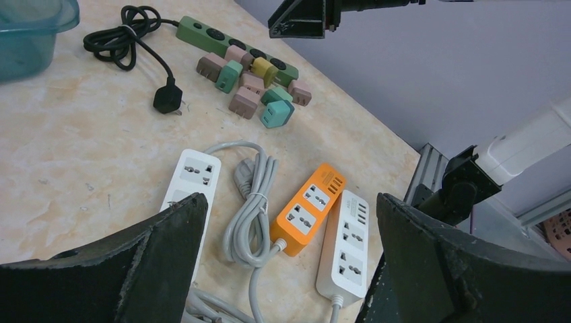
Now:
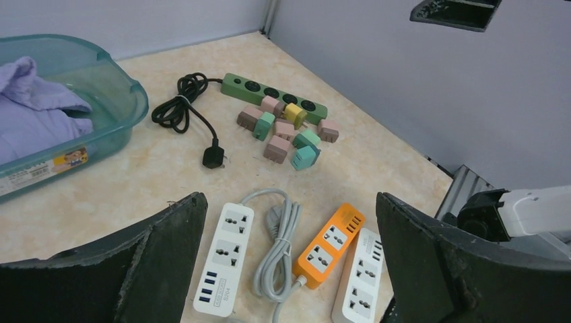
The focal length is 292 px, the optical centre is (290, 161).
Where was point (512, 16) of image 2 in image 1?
out of view
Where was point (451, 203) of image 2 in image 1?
[422, 176]
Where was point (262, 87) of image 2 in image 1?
[227, 37]
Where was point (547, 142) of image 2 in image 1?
[507, 118]
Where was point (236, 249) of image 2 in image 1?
hidden
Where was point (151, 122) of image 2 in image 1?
[83, 50]
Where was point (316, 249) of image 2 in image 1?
[296, 208]
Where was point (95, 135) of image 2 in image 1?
out of view
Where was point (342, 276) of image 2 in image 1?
[324, 241]
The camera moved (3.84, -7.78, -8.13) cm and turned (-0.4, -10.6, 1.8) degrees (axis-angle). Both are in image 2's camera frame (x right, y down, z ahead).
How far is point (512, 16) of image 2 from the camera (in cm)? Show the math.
Match in image 1: out of view, so can't triangulate
Estimated depth ≈ 58.4 cm
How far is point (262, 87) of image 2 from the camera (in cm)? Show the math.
Match in image 1: (227, 37)
Lens distortion: small
Without the rotation = (227, 37) rotated by (0.4, 10.6, -1.8) degrees = (278, 39)
Disparity in y = 39 − 87 = -48 px
Pixels from centre = 39 − 161 = -122 px
Depth = (focal length × move down − pixels from centre × move ahead) / disparity = (292 × (-7.78) − (-122) × (-8.13)) / (-48) = (-2271.76 − 991.86) / (-48) = -3263.62 / (-48) = 68.0 cm
